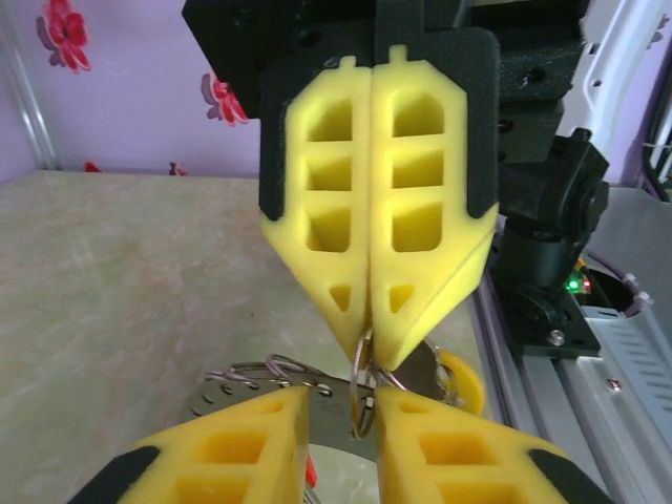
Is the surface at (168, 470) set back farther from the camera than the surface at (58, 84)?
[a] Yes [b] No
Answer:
b
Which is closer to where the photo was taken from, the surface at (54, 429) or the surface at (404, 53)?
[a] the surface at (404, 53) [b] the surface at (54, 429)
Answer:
a
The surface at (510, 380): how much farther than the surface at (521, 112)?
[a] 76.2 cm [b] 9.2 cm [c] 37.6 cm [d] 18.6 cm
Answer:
d
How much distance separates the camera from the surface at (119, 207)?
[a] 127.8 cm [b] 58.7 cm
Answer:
b
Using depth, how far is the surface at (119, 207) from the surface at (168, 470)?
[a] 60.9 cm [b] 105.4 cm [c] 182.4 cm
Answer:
a
